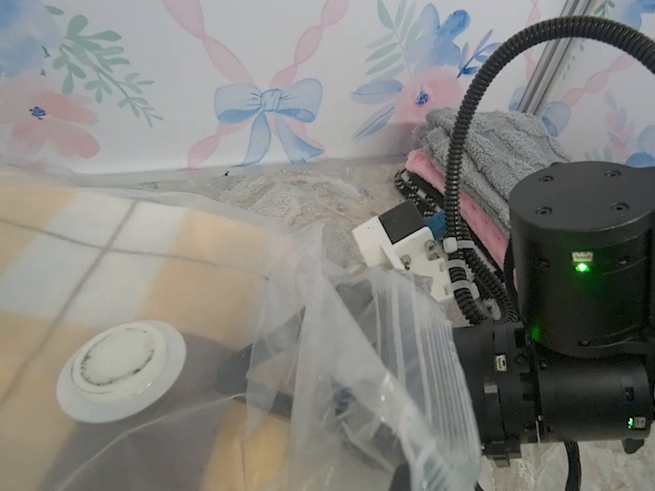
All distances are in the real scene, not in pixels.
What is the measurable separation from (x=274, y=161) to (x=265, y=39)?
163mm

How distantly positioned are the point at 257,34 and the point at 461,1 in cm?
30.2

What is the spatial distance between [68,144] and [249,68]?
0.206 m

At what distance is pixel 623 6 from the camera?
0.626 meters

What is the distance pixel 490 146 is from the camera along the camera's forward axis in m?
0.523

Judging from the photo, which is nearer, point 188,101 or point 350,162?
point 188,101

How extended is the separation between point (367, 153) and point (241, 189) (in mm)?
233

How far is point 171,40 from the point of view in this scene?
51.8cm

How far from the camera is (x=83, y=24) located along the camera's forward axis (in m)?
0.480

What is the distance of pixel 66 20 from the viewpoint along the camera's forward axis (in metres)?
0.474

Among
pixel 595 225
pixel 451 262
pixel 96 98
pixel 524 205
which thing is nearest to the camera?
pixel 595 225

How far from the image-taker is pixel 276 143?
64.9 centimetres

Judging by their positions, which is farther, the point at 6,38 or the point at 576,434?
the point at 6,38

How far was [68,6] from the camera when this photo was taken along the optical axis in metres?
0.468

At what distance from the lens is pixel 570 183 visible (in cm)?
17.7

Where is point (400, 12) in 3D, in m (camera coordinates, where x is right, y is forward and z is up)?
(0.102, 0.594, 0.300)

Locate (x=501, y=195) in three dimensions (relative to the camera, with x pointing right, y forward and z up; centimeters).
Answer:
(21.3, 51.4, 5.8)

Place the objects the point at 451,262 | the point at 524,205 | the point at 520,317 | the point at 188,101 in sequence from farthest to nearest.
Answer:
the point at 188,101 → the point at 451,262 → the point at 520,317 → the point at 524,205

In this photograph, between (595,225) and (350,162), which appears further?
(350,162)

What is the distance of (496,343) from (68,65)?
487mm

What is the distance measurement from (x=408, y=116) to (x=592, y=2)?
1.204 ft

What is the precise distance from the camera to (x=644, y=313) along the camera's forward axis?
16.3cm

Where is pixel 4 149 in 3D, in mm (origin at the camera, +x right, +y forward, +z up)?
(-313, 523, 92)
